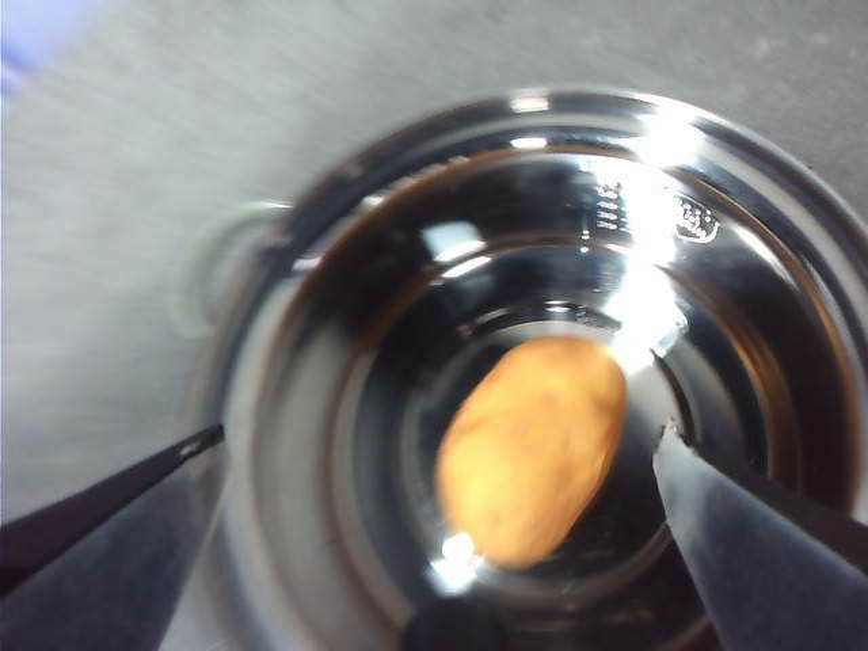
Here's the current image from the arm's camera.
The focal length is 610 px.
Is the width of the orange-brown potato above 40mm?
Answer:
Yes
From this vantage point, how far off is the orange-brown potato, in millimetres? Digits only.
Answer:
215
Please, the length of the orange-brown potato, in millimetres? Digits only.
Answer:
88
